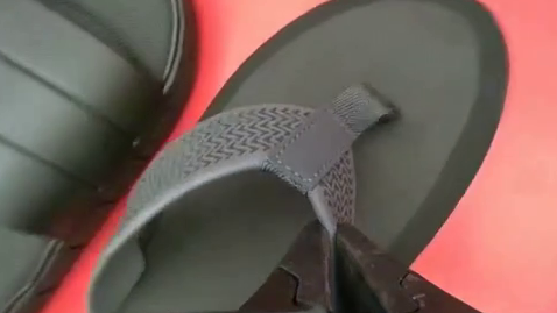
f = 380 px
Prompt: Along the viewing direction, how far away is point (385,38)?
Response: Estimated at 6.5 inches.

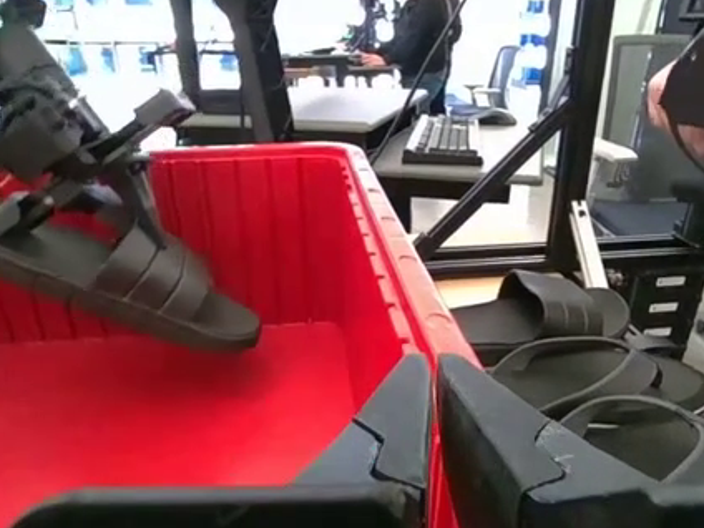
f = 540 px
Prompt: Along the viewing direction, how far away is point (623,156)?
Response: Estimated at 62.8 inches.

